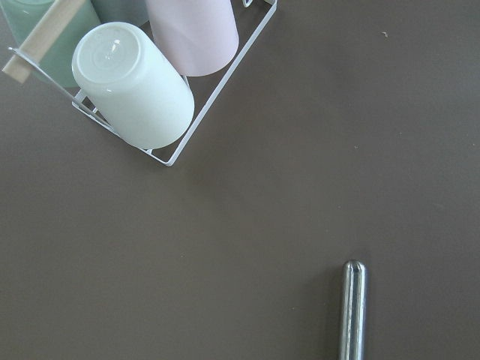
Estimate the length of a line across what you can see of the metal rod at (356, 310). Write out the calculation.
Actual span ≈ 2.3 cm
Opposite edges: (341, 309), (365, 311)
Apparent span = √((365 - 341)² + (311 - 309)²) = 24 px
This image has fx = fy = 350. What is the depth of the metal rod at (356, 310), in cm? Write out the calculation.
Distance from the camera = focal length · actual span / apparent span = 350 · 2.3 / 24 = 33.5 cm
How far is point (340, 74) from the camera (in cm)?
39.2
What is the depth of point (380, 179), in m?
0.372
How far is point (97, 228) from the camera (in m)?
0.376
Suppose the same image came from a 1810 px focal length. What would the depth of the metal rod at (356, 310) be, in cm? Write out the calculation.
Distance from the camera = focal length · actual span / apparent span = 1810 · 2.3 / 24 = 173.5 cm
